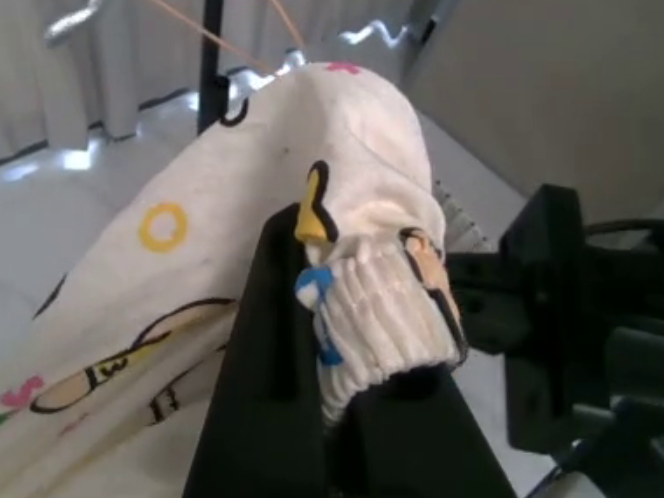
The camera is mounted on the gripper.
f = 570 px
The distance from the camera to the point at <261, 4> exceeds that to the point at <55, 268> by 21 cm.
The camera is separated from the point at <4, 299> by 120 cm.
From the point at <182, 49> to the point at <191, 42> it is 3 cm.
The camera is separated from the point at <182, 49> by 144 cm.
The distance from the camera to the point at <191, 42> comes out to 144 cm.
